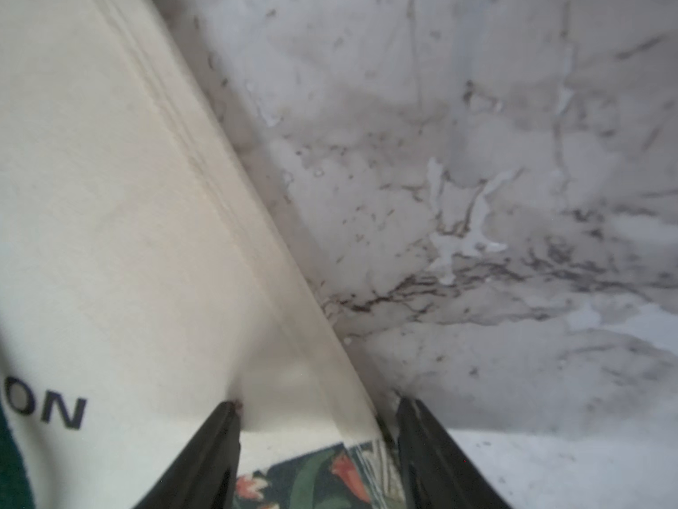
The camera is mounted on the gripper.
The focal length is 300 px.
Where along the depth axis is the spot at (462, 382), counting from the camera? 0.096m
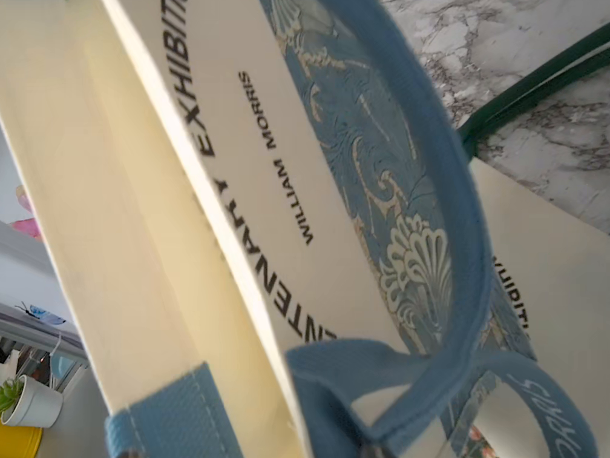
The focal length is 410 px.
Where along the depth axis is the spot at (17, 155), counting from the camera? 0.105m
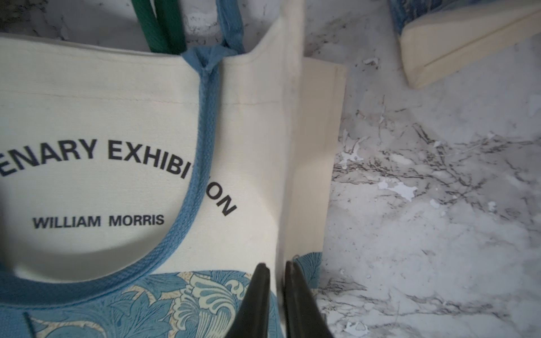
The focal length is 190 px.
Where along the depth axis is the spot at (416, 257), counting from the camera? 0.182m
